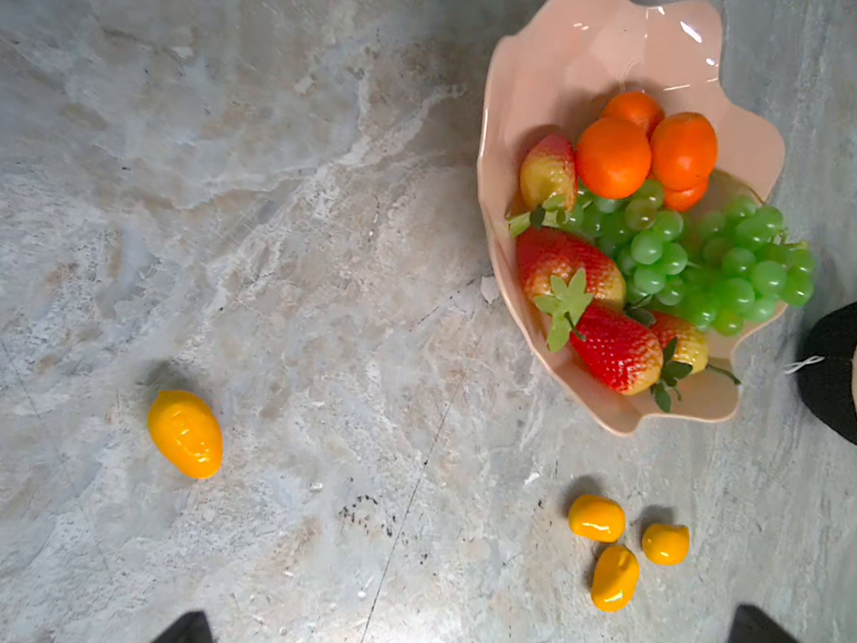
### Put a dot at the midpoint of the small yellow-orange oval fruit near (183, 426) and the tangerine near (612, 145): is the tangerine near (612, 145) to the dot's right or left?
right

### Should a gripper that must stay clear of the tangerine near (612, 145) avoid moving left from the small yellow-orange oval fruit near (183, 426), as seen by the camera?
no

### A horizontal line sweeps up the photo from the bottom edge. Which of the small yellow-orange oval fruit near (183, 426) or the tangerine near (612, 145) does it touch first?
the small yellow-orange oval fruit

### Compared with panning left, does panning the camera right carry less or more chance of the fruit bowl near (595, 46) blocking the middle of the view?
more

